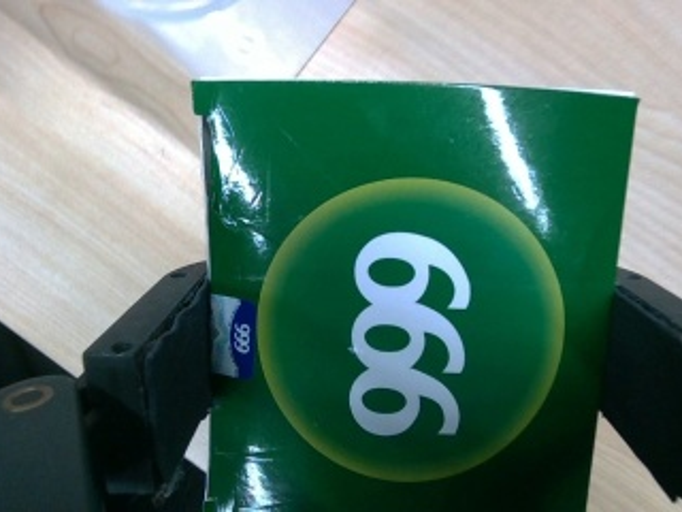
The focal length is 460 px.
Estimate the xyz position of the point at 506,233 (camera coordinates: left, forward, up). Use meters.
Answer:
(-0.028, 0.077, 0.004)

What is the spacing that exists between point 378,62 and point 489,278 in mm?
168

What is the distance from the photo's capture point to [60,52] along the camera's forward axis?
222mm

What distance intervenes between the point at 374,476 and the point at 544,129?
2.69 inches

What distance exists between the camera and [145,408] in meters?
0.07

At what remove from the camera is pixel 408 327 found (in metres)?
0.08

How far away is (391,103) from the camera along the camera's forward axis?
0.07 m

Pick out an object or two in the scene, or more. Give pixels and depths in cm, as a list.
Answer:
- green carton [416,214]: 7.8 cm

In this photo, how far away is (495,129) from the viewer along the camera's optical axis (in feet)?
0.24

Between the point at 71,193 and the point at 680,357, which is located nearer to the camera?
the point at 680,357

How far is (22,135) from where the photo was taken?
22.2 cm

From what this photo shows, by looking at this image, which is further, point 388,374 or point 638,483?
point 638,483

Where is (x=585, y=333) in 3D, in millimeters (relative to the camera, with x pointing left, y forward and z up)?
(-43, 80, -14)

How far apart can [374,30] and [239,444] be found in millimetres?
195

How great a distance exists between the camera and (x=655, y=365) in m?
0.07

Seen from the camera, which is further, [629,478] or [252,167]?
[629,478]

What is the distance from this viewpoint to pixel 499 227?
0.08m

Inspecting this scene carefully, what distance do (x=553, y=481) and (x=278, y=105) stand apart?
83 mm
